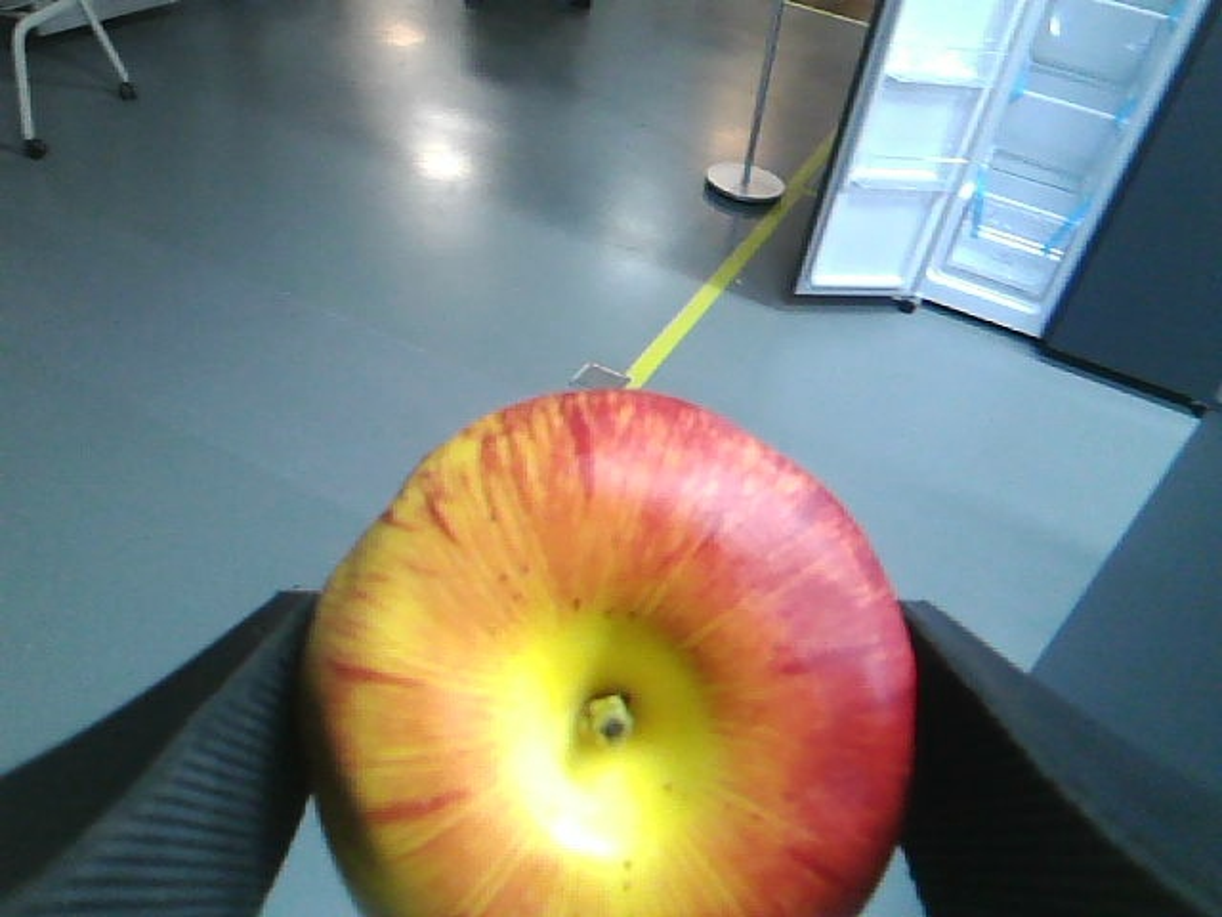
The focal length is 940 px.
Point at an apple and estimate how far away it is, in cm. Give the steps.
Pixel: (608, 663)
Opposite edges: (306, 653), (909, 653)
Apparent size = 909 − 306 = 603 px
Real size ≈ 6.6 cm
Distance from the camera = focal length × real size / apparent size = 940 × 6.6 / 603 = 10.3 cm
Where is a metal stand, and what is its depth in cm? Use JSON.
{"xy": [736, 180], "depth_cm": 319.3}
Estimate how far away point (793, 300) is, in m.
2.66
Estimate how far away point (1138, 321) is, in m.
2.44
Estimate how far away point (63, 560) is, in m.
1.61
